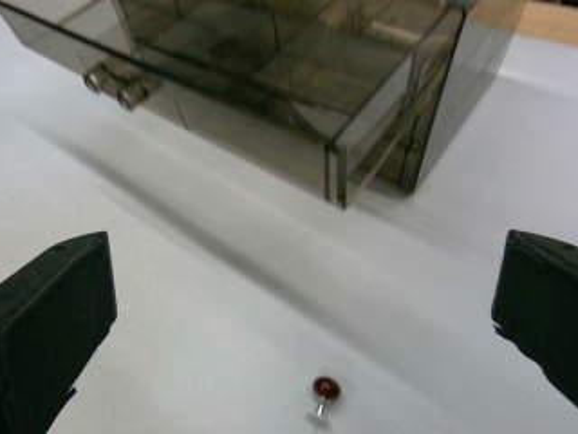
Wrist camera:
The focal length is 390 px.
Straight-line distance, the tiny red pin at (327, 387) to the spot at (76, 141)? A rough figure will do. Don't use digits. Two hundred forty-three millimetres
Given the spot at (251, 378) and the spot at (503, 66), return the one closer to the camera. The spot at (251, 378)
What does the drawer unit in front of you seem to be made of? It seems to be made of tinted, see-through plastic.
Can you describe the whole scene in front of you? A tinted, transparent unit with an open drawer stands on a white surface, and the drawer has two small round metallic knobs on its front. A small pin-like object with a dark red head sits nearer to me, between my two dark gripper fingers. Something wood-coloured shows in the top right corner.
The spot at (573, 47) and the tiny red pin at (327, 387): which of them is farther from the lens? The spot at (573, 47)
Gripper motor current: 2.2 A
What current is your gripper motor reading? My gripper motor current reads 2.2 A.
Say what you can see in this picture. I can see a smoky see-through drawer unit and a small red-headed pin on a white surface, with my two dark gripper fingers at the sides.
